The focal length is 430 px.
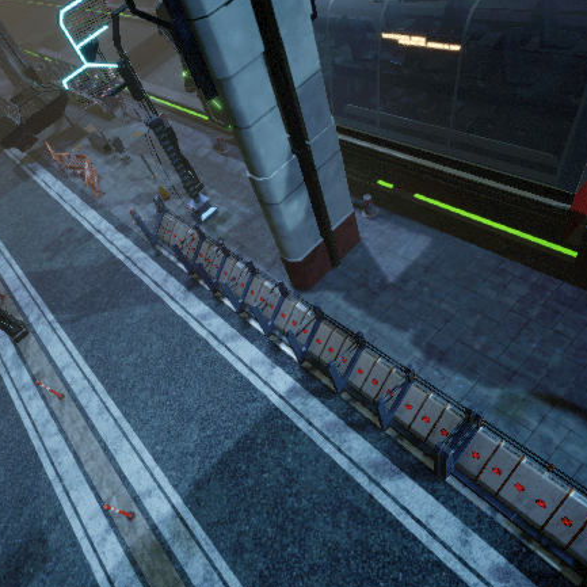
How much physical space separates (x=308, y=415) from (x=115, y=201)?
12.0 meters

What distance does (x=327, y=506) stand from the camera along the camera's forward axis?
8108mm

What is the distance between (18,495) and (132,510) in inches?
132

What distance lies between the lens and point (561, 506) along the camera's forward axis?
6.79 m

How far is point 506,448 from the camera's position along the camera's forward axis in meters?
7.34

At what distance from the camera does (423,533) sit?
7.49m

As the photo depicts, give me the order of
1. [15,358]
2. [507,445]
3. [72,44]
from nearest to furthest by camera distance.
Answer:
[507,445] → [72,44] → [15,358]

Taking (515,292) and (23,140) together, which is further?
(23,140)

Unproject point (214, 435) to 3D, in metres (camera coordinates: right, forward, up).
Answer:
(-1.80, 9.54, -3.23)

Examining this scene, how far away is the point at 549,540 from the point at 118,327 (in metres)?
11.0

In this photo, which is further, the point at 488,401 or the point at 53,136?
the point at 53,136

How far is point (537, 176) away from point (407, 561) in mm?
7207

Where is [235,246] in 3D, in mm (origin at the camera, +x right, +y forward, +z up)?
(-1820, 13191, 1420)

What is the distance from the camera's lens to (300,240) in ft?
33.2

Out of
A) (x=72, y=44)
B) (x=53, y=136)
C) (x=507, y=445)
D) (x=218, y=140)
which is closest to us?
(x=507, y=445)

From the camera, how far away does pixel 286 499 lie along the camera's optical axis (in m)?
8.35

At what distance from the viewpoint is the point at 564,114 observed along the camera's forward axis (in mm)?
7754

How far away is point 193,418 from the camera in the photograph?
392 inches

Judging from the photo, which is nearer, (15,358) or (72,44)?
(72,44)

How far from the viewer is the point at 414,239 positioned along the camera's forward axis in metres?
11.5

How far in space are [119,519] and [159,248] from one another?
8208 millimetres

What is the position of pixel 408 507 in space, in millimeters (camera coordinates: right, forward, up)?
(2034, 7787, -3849)

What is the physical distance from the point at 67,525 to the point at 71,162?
1636cm
